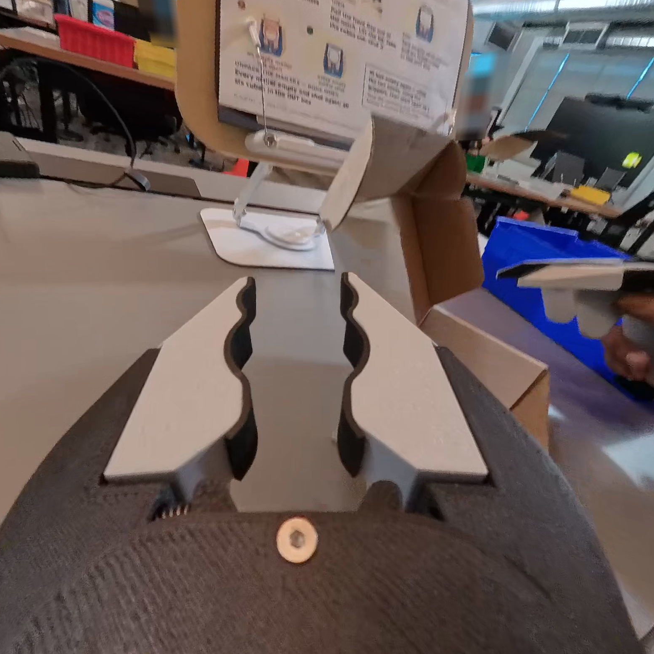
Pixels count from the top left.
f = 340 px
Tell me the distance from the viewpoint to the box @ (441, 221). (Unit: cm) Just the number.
25.5
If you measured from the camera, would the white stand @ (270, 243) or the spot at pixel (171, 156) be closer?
white stand @ (270, 243)
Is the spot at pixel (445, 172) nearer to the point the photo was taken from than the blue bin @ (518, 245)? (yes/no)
Yes.
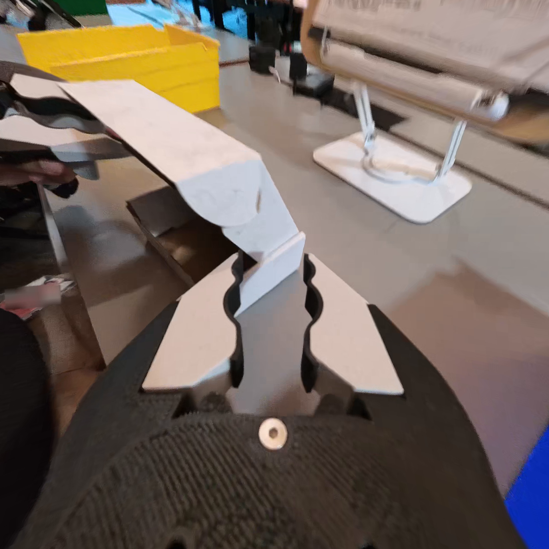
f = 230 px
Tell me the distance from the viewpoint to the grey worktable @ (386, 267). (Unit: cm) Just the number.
27.0
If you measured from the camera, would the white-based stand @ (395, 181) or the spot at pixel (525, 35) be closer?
spot at pixel (525, 35)
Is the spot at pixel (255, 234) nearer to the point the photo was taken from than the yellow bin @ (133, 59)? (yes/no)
Yes.
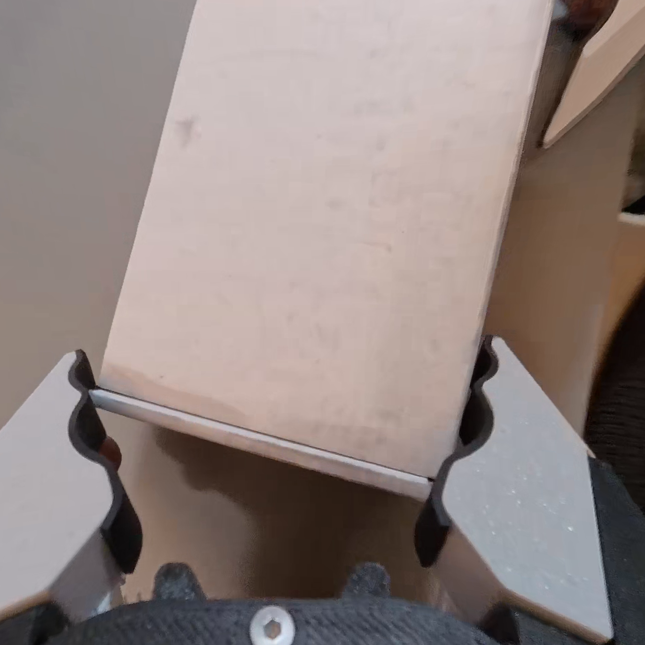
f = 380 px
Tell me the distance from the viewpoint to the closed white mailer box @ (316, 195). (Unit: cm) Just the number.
11.7
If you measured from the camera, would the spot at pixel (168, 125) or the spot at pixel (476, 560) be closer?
spot at pixel (476, 560)
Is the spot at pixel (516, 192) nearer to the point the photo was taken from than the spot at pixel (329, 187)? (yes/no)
No.
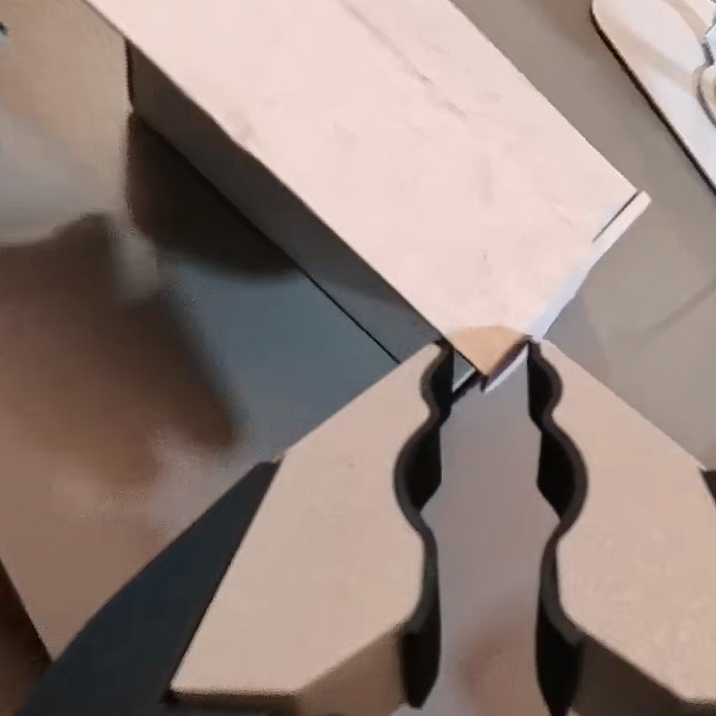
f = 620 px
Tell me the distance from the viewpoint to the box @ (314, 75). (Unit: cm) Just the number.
15.3
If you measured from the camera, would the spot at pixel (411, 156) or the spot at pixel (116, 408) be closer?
spot at pixel (411, 156)
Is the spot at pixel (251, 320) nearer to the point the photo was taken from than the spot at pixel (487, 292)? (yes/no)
No.
